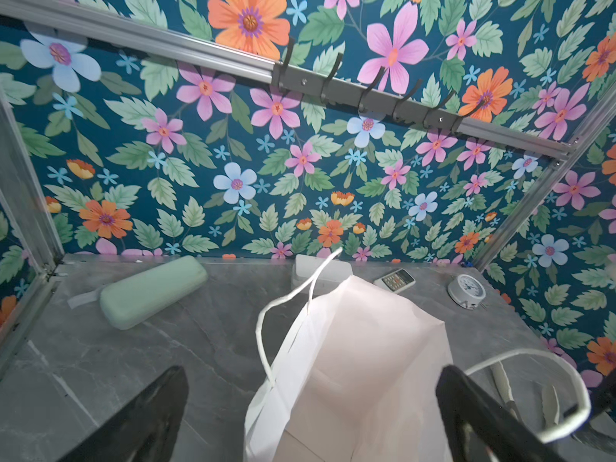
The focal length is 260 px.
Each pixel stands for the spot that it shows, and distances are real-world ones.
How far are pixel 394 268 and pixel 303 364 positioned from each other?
1.892 ft

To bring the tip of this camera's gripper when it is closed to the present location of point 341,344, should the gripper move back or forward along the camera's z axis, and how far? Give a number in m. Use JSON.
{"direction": "forward", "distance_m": 0.260}

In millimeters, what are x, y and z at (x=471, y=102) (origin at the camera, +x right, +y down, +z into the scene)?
(353, -260, 553)

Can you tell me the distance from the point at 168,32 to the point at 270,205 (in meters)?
0.33

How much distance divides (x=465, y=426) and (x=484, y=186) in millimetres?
800

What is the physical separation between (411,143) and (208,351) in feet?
1.91

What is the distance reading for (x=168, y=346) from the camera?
0.45m

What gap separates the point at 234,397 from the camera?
0.41m

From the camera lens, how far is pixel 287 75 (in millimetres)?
423

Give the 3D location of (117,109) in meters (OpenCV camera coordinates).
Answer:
(-0.310, -0.186, 0.431)

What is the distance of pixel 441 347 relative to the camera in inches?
10.10

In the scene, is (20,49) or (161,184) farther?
(161,184)

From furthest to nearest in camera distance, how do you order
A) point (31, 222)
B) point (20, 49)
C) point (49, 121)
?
1. point (31, 222)
2. point (49, 121)
3. point (20, 49)

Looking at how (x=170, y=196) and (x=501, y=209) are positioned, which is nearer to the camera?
(x=170, y=196)

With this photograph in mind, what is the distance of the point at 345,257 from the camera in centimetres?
75.5

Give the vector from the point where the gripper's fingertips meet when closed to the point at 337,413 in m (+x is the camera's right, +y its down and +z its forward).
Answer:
(0.049, 0.234, 0.334)

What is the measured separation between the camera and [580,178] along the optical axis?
672 mm

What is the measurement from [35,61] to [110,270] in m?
0.33

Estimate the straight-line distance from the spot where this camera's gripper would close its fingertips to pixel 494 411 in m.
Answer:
0.06

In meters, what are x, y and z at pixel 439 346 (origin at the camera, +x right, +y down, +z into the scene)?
(0.135, 0.111, 0.261)

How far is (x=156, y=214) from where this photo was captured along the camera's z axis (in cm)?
55.0

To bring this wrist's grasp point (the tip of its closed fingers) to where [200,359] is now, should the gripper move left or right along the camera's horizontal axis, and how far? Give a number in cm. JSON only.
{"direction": "left", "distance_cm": 18.5}

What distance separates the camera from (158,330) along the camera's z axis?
1.509 feet

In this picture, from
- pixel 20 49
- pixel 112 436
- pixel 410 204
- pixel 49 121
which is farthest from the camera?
pixel 410 204

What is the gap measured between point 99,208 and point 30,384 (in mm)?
285

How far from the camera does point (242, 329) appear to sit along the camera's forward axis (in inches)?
19.69

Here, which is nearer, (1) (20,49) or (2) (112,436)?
(2) (112,436)
